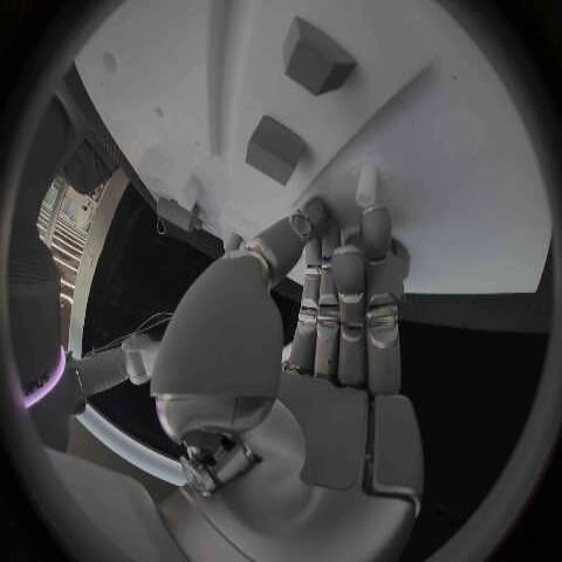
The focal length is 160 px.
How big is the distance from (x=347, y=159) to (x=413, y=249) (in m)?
0.083

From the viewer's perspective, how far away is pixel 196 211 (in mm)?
202

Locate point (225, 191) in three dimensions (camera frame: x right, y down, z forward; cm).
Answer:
(-5.6, -6.8, 13.7)

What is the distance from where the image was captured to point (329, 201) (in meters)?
0.099

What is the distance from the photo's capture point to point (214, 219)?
217mm

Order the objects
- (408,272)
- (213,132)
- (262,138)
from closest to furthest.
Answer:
(262,138) → (213,132) → (408,272)

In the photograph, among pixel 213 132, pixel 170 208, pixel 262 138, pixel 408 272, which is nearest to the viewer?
pixel 262 138

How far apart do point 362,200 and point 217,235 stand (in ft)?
0.934

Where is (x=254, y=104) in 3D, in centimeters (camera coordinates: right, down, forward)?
(-1.3, -6.1, 5.2)

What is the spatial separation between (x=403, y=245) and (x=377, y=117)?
0.281 ft

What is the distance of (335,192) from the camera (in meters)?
0.090

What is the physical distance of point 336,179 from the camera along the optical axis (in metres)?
0.080

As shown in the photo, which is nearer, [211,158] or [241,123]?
[241,123]

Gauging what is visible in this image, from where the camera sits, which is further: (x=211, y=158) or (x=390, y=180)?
(x=211, y=158)

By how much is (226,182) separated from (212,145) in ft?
0.135

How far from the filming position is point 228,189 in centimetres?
13.1

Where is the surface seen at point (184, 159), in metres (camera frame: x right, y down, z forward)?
(-0.088, -0.086, 0.109)

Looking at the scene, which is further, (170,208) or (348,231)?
(170,208)

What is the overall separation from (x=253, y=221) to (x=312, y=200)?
0.265ft

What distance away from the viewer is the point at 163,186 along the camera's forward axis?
0.148 metres

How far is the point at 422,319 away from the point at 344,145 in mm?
257

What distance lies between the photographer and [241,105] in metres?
0.053

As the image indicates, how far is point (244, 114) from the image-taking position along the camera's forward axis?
5.7 cm
